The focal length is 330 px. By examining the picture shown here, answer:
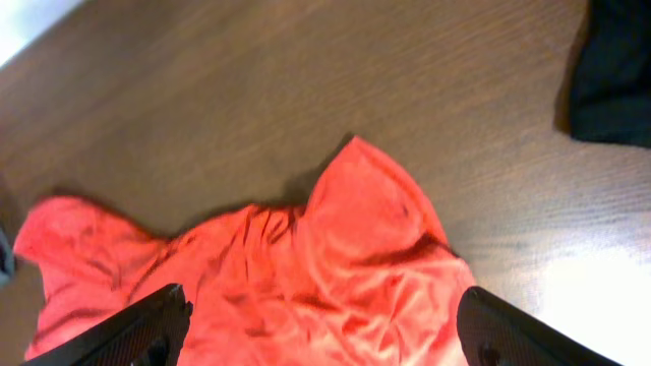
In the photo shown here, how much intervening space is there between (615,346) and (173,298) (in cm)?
37.1

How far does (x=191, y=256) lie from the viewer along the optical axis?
1.250ft

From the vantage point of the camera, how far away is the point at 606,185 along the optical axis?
0.27m

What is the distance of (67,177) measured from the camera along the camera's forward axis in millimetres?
432

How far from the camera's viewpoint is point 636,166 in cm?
26.3

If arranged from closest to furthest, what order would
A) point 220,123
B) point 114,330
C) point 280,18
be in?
point 114,330, point 280,18, point 220,123

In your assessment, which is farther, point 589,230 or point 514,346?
point 589,230

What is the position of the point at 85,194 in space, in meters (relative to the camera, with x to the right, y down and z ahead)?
(-0.309, 0.017, 0.427)

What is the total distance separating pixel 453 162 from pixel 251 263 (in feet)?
0.74

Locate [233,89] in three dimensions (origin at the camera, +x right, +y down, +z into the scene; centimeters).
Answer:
(-9.5, -9.8, 35.0)

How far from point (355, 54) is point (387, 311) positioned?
0.24 m

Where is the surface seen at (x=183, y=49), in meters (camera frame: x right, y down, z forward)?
(-0.152, -0.145, 0.359)

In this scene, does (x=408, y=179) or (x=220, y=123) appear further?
(x=220, y=123)

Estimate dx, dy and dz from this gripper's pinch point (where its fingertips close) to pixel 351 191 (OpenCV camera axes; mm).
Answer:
(28, -26, 219)

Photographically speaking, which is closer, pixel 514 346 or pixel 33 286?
pixel 514 346

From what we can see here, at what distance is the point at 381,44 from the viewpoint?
0.30 m

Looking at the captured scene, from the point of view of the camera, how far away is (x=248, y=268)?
353mm

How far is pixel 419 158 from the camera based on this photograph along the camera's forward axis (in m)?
0.31

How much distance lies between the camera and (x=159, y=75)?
1.222ft

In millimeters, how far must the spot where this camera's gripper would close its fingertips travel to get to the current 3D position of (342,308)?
242

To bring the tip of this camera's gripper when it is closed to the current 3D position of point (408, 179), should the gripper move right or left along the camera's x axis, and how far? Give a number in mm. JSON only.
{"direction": "right", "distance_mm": 80}

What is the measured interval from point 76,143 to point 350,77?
1.187 ft

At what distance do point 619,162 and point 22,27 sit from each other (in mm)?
638

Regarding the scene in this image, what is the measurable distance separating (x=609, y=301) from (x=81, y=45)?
61.2 centimetres

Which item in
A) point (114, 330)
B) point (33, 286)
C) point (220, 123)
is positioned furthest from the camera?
point (33, 286)

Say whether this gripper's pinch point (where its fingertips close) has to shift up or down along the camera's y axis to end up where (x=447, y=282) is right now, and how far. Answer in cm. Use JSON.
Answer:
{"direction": "down", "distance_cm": 6.0}

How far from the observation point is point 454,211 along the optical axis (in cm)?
30.5
